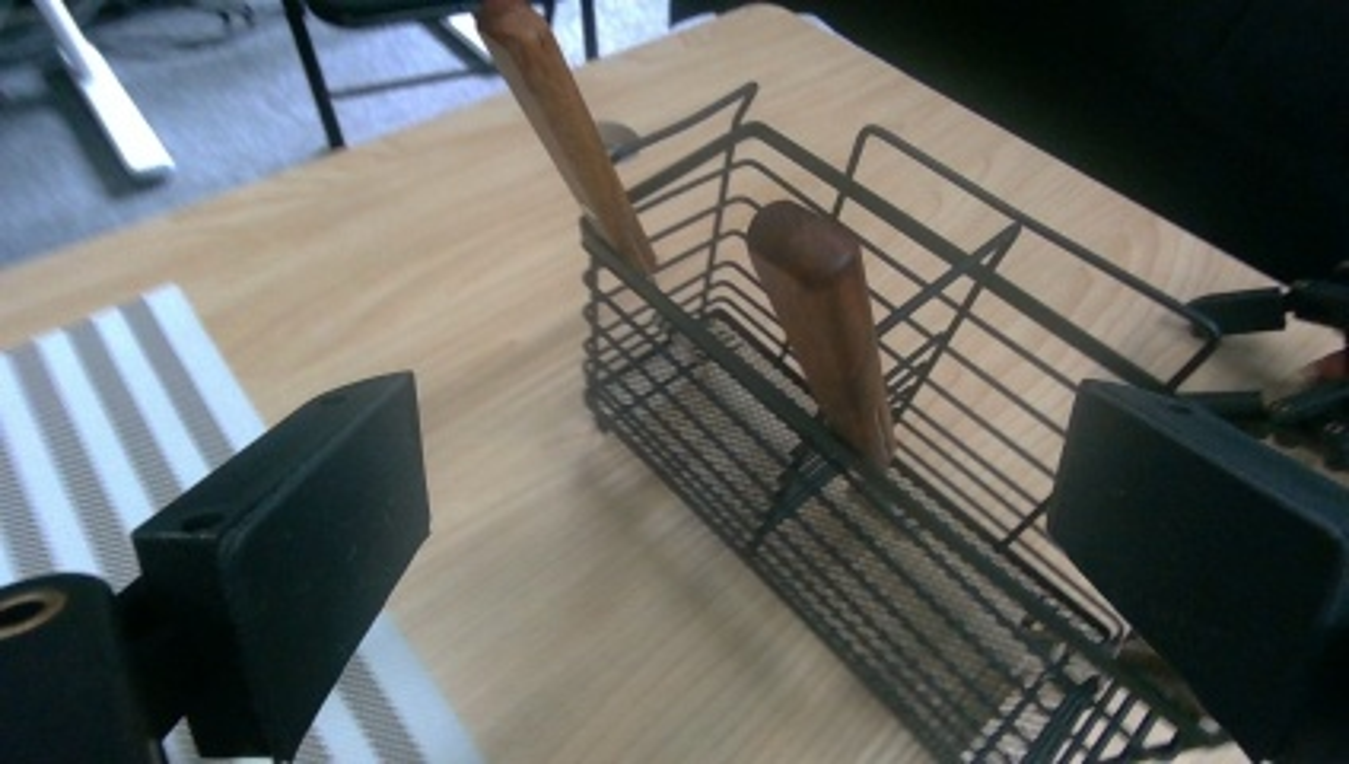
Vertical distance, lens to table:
26 cm.
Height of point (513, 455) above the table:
0 cm.
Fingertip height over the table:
17 cm.
